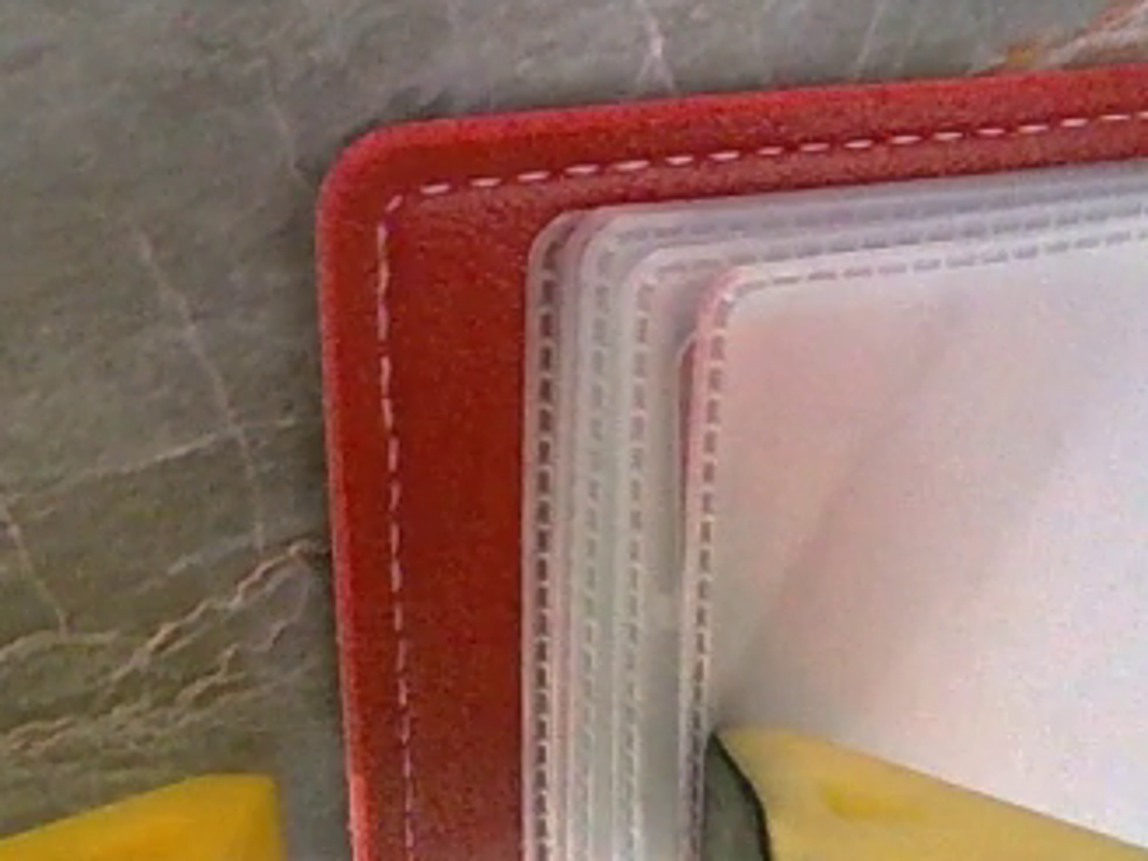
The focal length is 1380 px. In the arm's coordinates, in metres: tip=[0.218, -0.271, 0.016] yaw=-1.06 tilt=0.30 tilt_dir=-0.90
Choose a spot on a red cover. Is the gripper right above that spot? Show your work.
Red cover: at (432, 208)
Spot straight below the gripper: (490, 800)
Error right in the image: about -0.002 m
Error up in the image: about 0.041 m
Image right, in the arm's axes = (cos(yaw), sin(yaw)) = (cos(-1.06), sin(-1.06)) = (0.489, -0.872)
Image up, in the arm's axes = (-sin(yaw), cos(yaw)) = (0.872, 0.489)
Move = error right * image right + error up * image up = -0.002 * (0.489, -0.872) + 0.041 * (0.872, 0.489) = (0.035, 0.022) m
New position = tip + move = (0.218, -0.271) + (0.035, 0.022) = (0.253, -0.249) m
Length of the move = sqrt(0.035^2 + 0.022^2) = 0.041 m
Lined up (within 0.02 m)? 0.041 >= 0.02, so no
